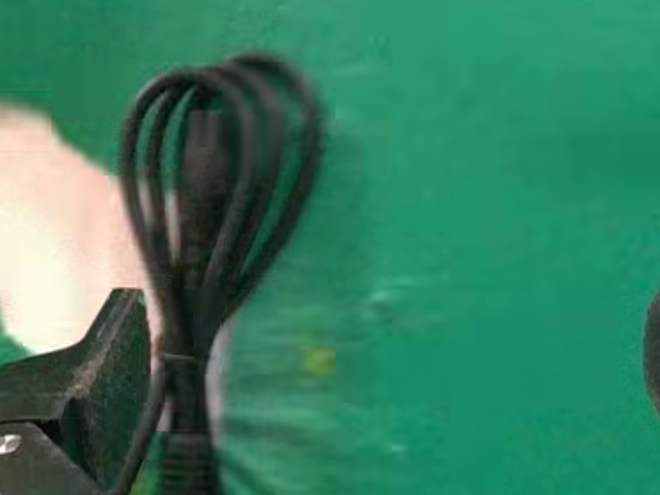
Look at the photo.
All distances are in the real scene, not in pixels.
The segment joining point x=540, y=297 and point x=332, y=73 has a length of 11.2 cm.
Seen from the camera, point x=542, y=116 lies at a depth of 27.7 cm.
Point x=277, y=272 sits 28.9 cm from the camera.
Straight-line distance, point x=121, y=249 to point x=542, y=116: 16.4 cm.
Taking depth into account, point x=476, y=194 and point x=277, y=272 are 7.9 cm apart.
